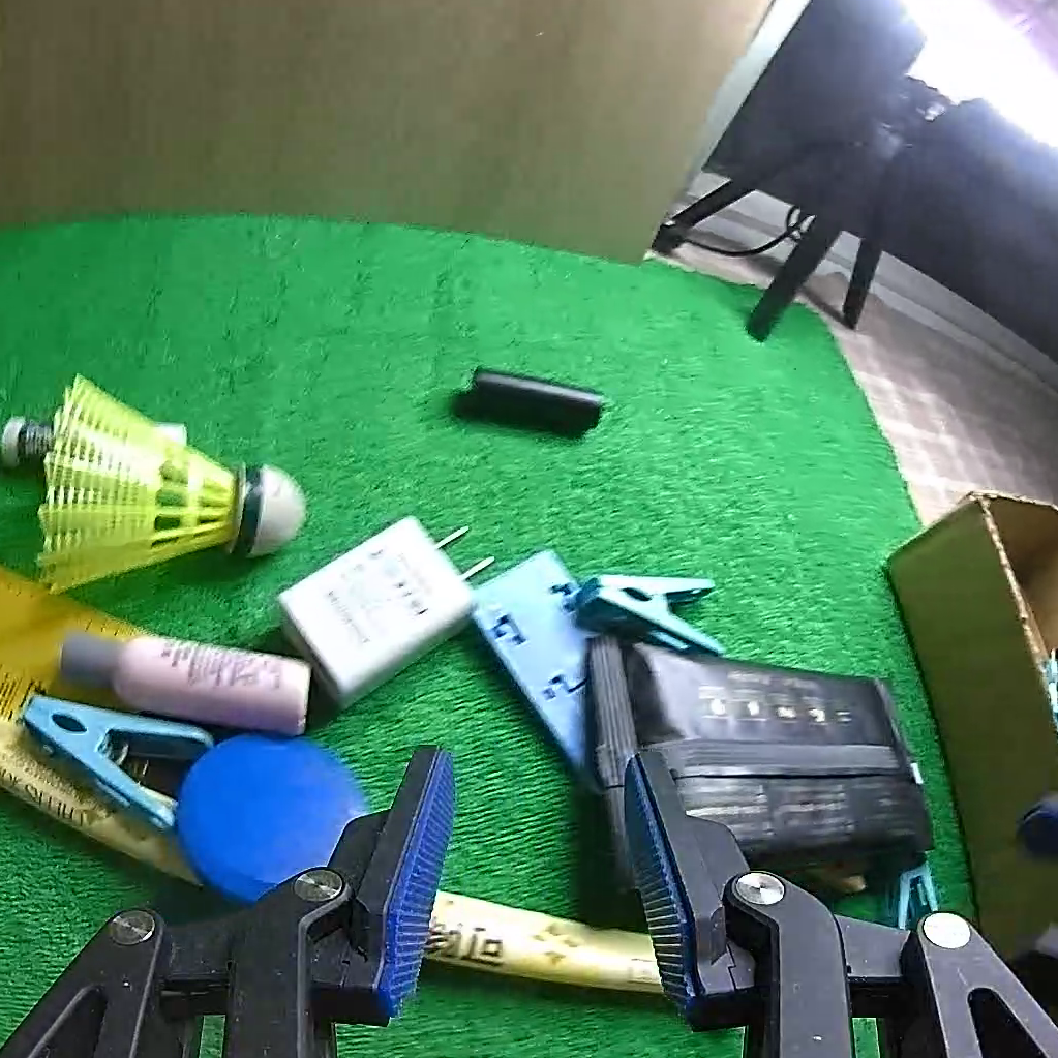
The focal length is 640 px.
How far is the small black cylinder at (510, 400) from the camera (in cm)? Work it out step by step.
True size ~ 5.5 cm
Opposite edges: (459, 391), (599, 417)
Size in the image = sqrt((599 - 459)**2 + (417 - 391)**2) = 142 px
Distance from the camera = focal length * true size / size in the image = 640 * 5.5 / 142 = 24.8 cm
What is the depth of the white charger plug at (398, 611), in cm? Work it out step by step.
True size ~ 3.5 cm
Opposite edges: (355, 548), (426, 652)
Size in the image = sqrt((426 - 355)**2 + (652 - 548)**2) = 126 px
Distance from the camera = focal length * true size / size in the image = 640 * 3.5 / 126 = 17.8 cm
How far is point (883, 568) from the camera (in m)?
0.282
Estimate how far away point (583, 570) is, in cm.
22.2
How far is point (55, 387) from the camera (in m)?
0.181
